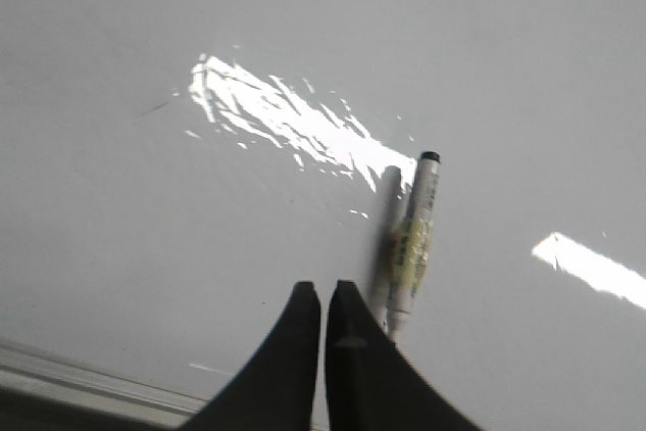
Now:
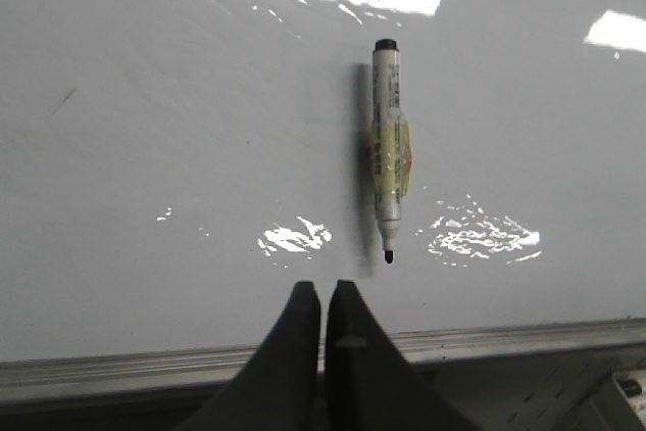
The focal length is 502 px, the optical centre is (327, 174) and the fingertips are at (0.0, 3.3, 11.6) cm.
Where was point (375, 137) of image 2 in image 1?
[403, 231]
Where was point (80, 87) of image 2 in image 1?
[170, 103]
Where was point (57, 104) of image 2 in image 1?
[147, 109]
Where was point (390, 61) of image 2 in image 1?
[432, 170]
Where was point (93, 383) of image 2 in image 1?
[67, 390]
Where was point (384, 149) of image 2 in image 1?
[411, 242]
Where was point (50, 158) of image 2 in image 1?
[121, 151]
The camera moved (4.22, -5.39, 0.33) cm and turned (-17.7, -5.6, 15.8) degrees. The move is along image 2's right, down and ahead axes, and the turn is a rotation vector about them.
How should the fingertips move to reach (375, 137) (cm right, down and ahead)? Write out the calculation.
In image 1: (403, 231)
Lens distortion: small
Corrected for the turn = (403, 231) rotated by (17.7, 5.6, -15.8) degrees = (447, 45)
Parallax in y = 45 - 137 = -92 px
Pixels from centre = 45 - 174 = -129 px
Depth = (focal length * move down - pixels from centre * move ahead) / parallax = (502 * (-5.39) - (-129) * 0.33) / (-92) = (-2705.78 - (-42.57)) / (-92) = -2663.21 / (-92) = 28.9 cm
Right of the camera = (x - centre x) * depth / focal length = (375 - 327) * 28.9 / 502 = 2.8 cm
Down from the camera = (y - centre y) * depth / focal length = (137 - 174) * 28.9 / 502 = -2.1 cm
Offset = (right, down, depth) - fingertips = (2.8, -2.1, 28.9) - (0.0, 3.3, 11.6) = (2.8, -5.4, 17.3) cm
Is that point where the fingertips would close? no
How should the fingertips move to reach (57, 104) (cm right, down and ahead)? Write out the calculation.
In image 1: (147, 109)
Lens distortion: small
Corrected for the turn = (147, 109) rotated by (17.7, 5.6, -15.8) degrees = (156, -4)
Parallax in y = -4 - 104 = -108 px
Pixels from centre = -4 - 174 = -178 px
Depth = (focal length * move down - pixels from centre * move ahead) / parallax = (502 * (-5.39) - (-178) * 0.33) / (-108) = (-2705.78 - (-58.74)) / (-108) = -2647.04 / (-108) = 24.5 cm
Right of the camera: about -13.0 cm
Down from the camera: about -3.4 cm
Offset = (right, down, depth) - fingertips = (-13.0, -3.4, 24.5) - (0.0, 3.3, 11.6) = (-13.0, -6.7, 12.9) cm
Is that point where the fingertips would close? no
